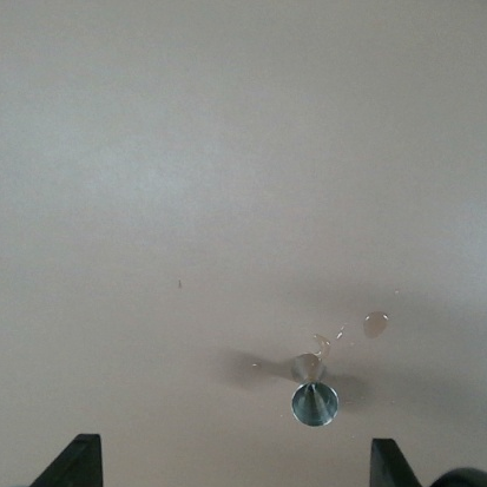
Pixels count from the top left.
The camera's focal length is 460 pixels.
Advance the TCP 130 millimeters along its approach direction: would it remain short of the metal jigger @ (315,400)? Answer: Yes.
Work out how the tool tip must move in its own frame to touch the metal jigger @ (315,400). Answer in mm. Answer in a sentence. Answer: The hand-frame displacement from the fingertips to the metal jigger @ (315,400) is 62 millimeters right, 84 millimeters down and 311 millimeters forward.
